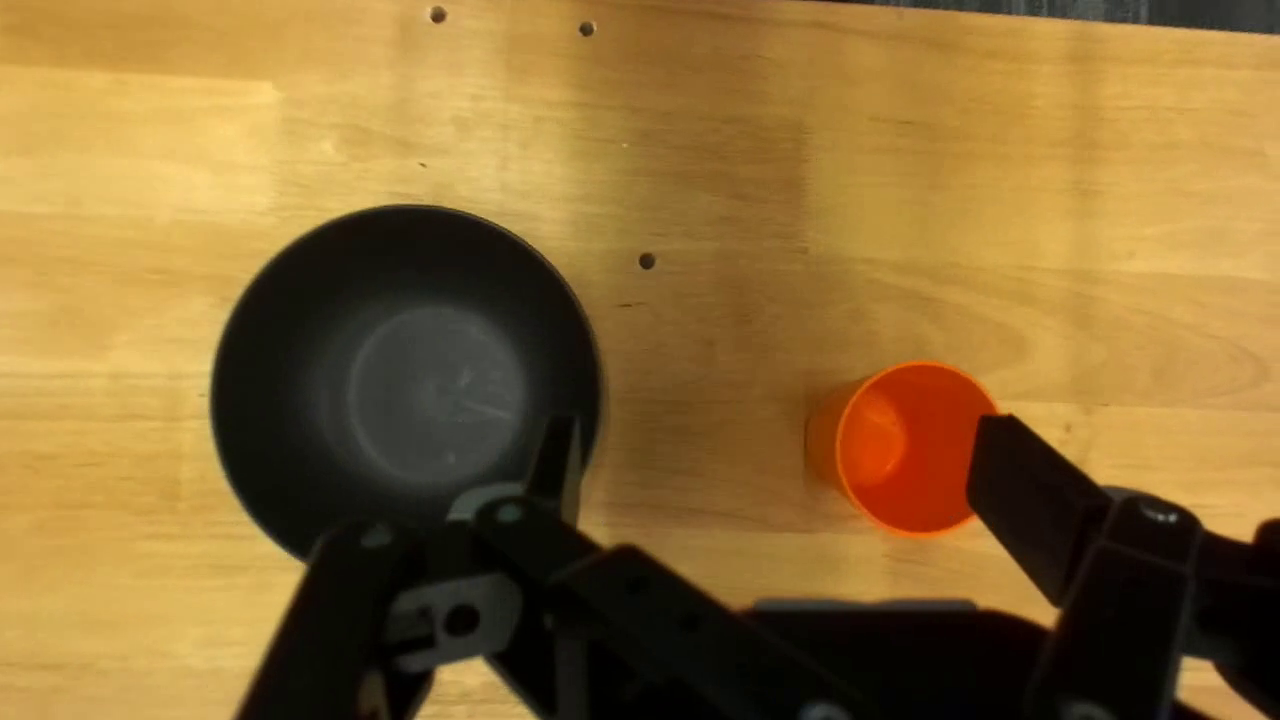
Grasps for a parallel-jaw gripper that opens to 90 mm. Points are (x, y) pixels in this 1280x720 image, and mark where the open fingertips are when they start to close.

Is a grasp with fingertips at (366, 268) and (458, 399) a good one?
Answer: No

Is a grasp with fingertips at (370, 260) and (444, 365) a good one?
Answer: No

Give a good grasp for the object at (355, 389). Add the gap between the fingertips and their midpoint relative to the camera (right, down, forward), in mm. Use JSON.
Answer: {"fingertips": [[415, 319], [429, 197]], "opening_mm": 60, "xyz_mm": [-108, -51, 358]}

